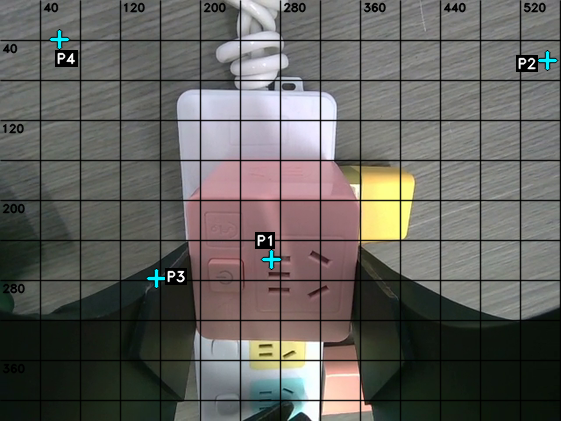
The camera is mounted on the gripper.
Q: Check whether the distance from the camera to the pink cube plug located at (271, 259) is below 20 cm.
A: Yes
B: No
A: A
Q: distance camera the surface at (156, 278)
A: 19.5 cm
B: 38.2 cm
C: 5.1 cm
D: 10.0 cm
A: D
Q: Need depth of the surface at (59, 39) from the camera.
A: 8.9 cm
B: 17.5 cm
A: B
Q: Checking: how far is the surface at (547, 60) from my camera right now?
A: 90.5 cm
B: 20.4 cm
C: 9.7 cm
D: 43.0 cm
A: B
